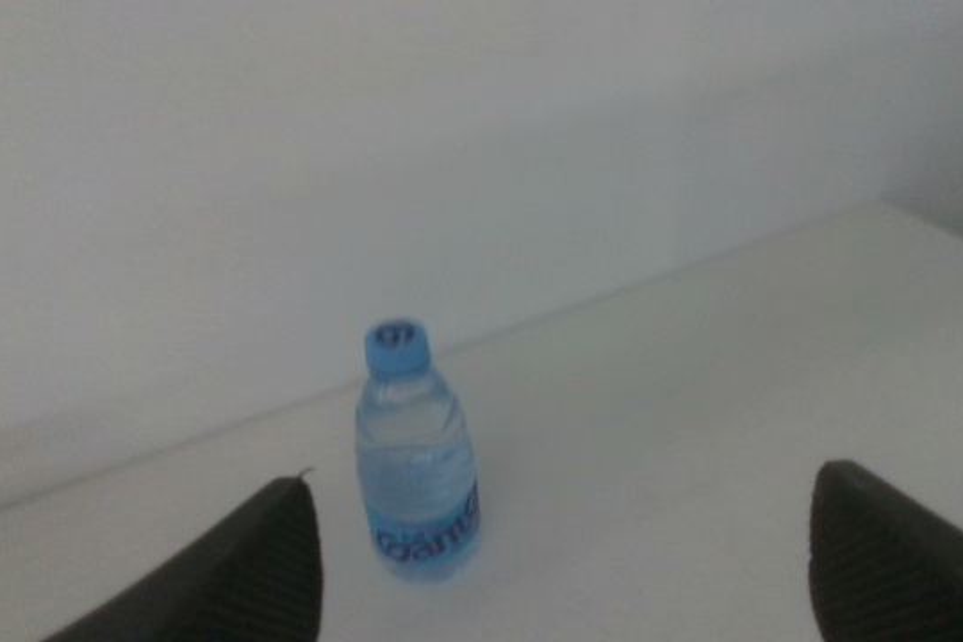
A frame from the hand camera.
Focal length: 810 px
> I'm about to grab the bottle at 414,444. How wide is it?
roughly 2.4in
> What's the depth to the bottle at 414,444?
Around 16.0in.
